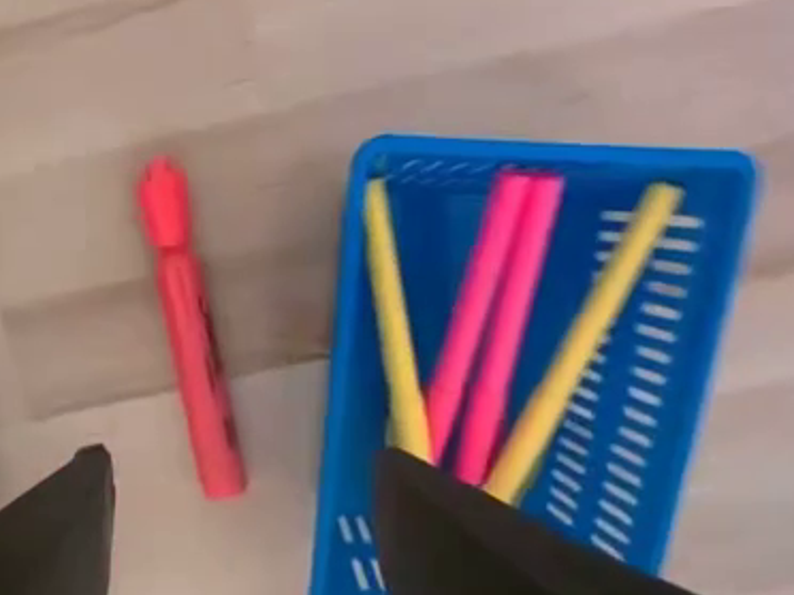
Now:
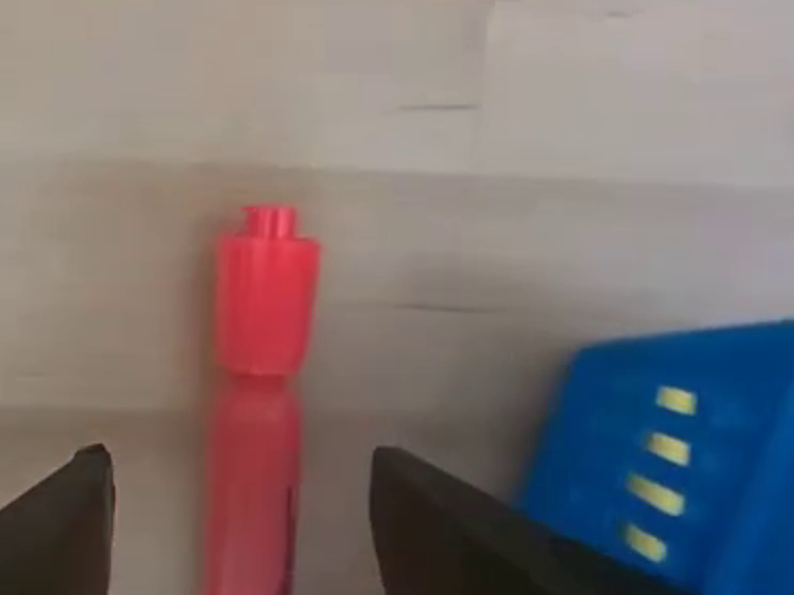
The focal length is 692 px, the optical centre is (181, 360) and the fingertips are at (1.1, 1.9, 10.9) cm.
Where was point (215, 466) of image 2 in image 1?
[164, 297]
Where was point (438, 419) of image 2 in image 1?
[288, 246]
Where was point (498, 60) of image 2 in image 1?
[263, 47]
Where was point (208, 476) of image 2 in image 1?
[163, 304]
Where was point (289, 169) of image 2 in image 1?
[166, 136]
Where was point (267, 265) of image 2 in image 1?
[157, 191]
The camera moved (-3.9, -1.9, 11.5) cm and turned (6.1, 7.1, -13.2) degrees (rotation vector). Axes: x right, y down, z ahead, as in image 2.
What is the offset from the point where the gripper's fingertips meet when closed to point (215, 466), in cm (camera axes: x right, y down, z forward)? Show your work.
In image 1: (164, 297)
Lens distortion: small
Corrected for the turn = (164, 297) rotated by (-6.1, -7.1, 13.2) degrees = (85, 358)
Disparity in x = 85 - 215 = -130 px
Pixels from centre = 85 - 181 = -96 px
Depth = (focal length * move right - pixels from centre * move ahead) / disparity = (692 * (-3.9) - (-96) * 11.5) / (-130) = (-2698.8 - (-1104)) / (-130) = -1594.8 / (-130) = 12.3 cm
Right of the camera = (x - centre x) * depth / focal length = (215 - 181) * 12.3 / 692 = 0.6 cm
Down from the camera = (y - centre y) * depth / focal length = (466 - 360) * 12.3 / 692 = 1.9 cm
From the fingertips = (right, down, depth) - fingertips = (0.6, 1.9, 12.3) - (1.1, 1.9, 10.9) = (-0.5, 0.0, 1.4) cm
Would the fingertips close on that exact spot? maybe
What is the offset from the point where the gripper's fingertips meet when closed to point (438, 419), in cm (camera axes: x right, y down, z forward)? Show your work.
In image 1: (288, 246)
Lens distortion: small
Corrected for the turn = (288, 246) rotated by (-6.1, -7.1, 13.2) degrees = (216, 338)
Disparity in x = 216 - 438 = -222 px
Pixels from centre = 216 - 181 = 35 px
Depth = (focal length * move right - pixels from centre * move ahead) / disparity = (692 * (-3.9) - 35 * 11.5) / (-222) = (-2698.8 - 402.5) / (-222) = -3101.3 / (-222) = 14.0 cm
Right of the camera = (x - centre x) * depth / focal length = (438 - 181) * 14.0 / 692 = 5.2 cm
Down from the camera = (y - centre y) * depth / focal length = (419 - 360) * 14.0 / 692 = 1.2 cm
From the fingertips = (right, down, depth) - fingertips = (5.2, 1.2, 14.0) - (1.1, 1.9, 10.9) = (4.1, -0.7, 3.1) cm
Would the fingertips close on that exact spot? no
